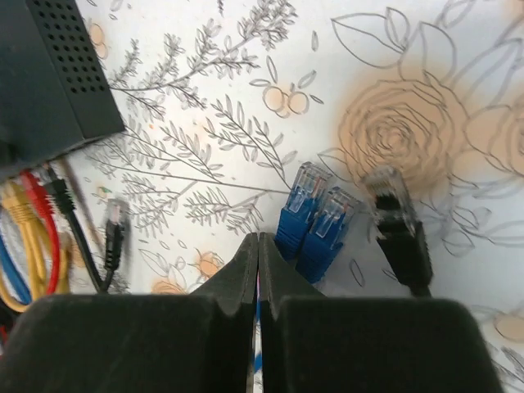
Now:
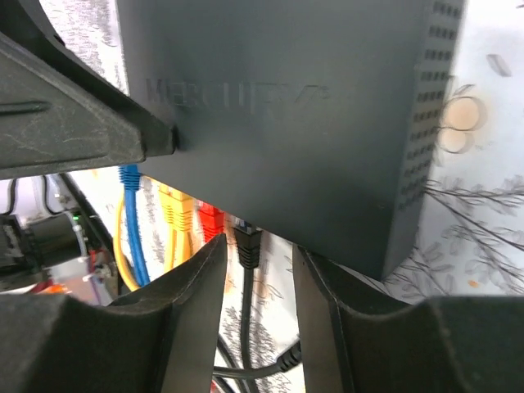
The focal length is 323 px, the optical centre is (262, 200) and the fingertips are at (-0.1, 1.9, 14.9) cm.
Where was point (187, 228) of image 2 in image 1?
[31, 217]
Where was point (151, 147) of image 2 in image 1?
out of view
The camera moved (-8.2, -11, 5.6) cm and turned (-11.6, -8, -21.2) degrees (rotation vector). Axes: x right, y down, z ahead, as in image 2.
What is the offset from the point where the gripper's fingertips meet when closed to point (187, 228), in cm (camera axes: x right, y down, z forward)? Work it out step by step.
Same point in image 1: (31, 217)
Lens distortion: small
Corrected for the turn = (31, 217) rotated by (11.6, 8, 21.2) degrees = (107, 81)
Shift in y = 81 - 228 = -147 px
Pixels from centre = 81 - 200 = -119 px
Depth = (focal length * move down - pixels from centre * move ahead) / shift = (323 * (-11) - (-119) * 5.6) / (-147) = (-3553 - (-666.4)) / (-147) = -2886.6 / (-147) = 19.6 cm
Right of the camera = (x - centre x) * depth / focal length = (187 - 262) * 19.6 / 323 = -4.6 cm
Down from the camera = (y - centre y) * depth / focal length = (228 - 200) * 19.6 / 323 = 1.7 cm
Offset = (right, down, depth) - fingertips = (-4.6, 1.7, 19.6) - (-0.1, 1.9, 14.9) = (-4.5, -0.2, 4.7) cm
Would the fingertips close on that exact spot? no
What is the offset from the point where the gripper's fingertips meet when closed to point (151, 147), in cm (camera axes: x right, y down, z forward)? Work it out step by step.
Same point in image 1: out of view, so can't triangulate
Depth ≈ 15.4 cm
Right of the camera = (x - centre x) * depth / focal length = (151 - 262) * 15.4 / 323 = -5.3 cm
Down from the camera = (y - centre y) * depth / focal length = (147 - 200) * 15.4 / 323 = -2.5 cm
Offset = (right, down, depth) - fingertips = (-5.3, -2.5, 15.4) - (-0.1, 1.9, 14.9) = (-5.2, -4.4, 0.5) cm
Would the fingertips close on that exact spot? no
